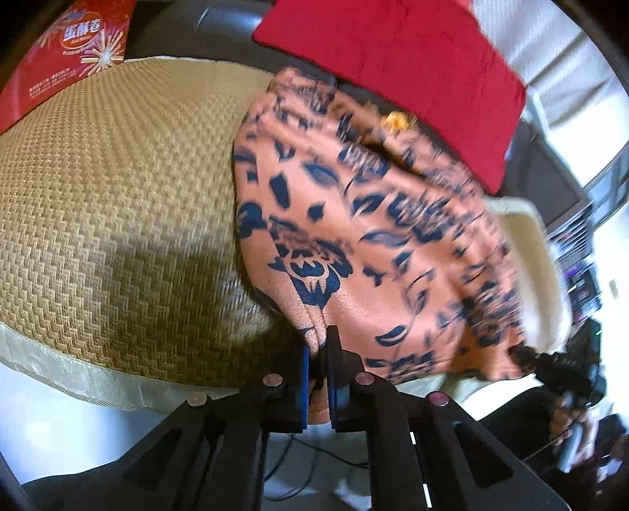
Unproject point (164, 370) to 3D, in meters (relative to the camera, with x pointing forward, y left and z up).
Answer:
(0.107, 0.083, -0.057)

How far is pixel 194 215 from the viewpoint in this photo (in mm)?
147

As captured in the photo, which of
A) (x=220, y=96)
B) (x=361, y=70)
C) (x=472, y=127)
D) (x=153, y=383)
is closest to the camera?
(x=153, y=383)

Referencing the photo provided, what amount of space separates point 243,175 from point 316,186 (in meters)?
0.057

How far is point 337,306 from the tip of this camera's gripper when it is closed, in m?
0.022

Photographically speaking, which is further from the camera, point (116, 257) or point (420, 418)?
point (116, 257)

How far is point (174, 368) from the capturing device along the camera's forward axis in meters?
0.110

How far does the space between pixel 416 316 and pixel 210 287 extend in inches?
5.89

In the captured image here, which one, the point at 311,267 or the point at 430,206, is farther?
the point at 430,206

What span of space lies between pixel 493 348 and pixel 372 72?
0.576m

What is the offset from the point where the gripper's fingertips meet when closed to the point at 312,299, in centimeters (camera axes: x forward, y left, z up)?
(0.1, 0.0, 1.8)

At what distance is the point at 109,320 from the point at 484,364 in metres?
0.299

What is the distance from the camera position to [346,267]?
158 mm

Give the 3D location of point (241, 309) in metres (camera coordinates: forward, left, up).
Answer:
(0.140, 0.043, -0.024)

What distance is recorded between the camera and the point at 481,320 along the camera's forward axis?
18.7 cm

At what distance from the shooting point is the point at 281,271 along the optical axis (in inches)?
5.15

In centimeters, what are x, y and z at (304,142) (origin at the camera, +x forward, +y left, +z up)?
(20.5, 0.9, 11.9)

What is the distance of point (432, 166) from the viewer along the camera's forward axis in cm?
27.5

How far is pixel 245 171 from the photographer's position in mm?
166

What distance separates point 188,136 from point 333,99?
0.193 meters

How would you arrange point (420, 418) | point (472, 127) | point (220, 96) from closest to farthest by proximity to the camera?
point (420, 418) < point (220, 96) < point (472, 127)

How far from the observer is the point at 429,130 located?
0.512 m

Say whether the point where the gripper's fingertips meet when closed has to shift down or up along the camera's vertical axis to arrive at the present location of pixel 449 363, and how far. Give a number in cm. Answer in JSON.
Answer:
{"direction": "down", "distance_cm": 5.4}

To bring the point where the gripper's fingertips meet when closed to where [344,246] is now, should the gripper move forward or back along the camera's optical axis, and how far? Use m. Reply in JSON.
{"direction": "forward", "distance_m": 0.042}

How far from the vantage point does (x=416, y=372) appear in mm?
175

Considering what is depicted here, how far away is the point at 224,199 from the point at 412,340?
0.177m

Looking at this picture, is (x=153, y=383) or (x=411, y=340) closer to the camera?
(x=153, y=383)
